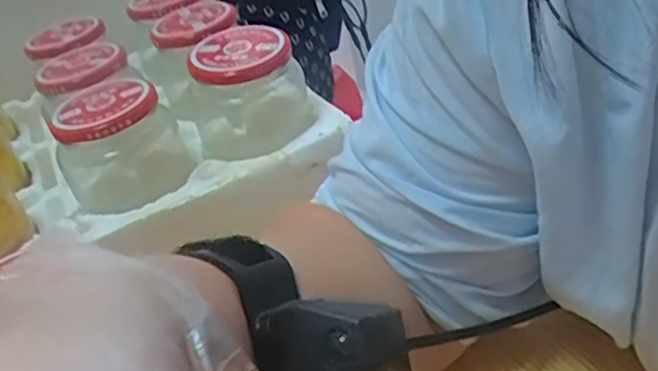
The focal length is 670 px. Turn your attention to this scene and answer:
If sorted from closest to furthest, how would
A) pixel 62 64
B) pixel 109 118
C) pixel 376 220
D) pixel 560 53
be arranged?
pixel 560 53 < pixel 376 220 < pixel 109 118 < pixel 62 64

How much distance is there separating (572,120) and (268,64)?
238 millimetres

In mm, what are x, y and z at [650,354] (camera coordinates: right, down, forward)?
(146, 77, 303)

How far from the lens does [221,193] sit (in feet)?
1.460

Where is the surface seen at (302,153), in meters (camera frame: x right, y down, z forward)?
(-0.019, -0.022, 0.462)

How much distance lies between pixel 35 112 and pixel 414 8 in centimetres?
49.0

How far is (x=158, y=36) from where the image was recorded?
1.764ft

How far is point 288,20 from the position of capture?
104.3 cm

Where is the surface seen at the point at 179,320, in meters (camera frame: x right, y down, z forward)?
(-0.038, 0.035, 0.171)

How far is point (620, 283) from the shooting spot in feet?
0.948

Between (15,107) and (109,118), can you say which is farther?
(15,107)

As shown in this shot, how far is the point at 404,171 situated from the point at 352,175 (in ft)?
0.105

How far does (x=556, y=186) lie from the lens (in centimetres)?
27.8

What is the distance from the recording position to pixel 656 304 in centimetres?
28.0

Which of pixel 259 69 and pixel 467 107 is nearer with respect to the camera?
pixel 467 107

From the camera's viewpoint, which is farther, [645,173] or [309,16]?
[309,16]

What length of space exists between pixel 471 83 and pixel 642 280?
0.110 meters

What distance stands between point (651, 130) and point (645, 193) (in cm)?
2.8

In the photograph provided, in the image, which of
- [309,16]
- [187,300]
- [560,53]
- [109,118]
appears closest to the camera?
[187,300]

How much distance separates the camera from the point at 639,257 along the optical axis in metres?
0.273

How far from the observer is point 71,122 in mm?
432

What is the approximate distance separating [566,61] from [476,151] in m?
0.056

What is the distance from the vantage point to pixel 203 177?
1.490 feet
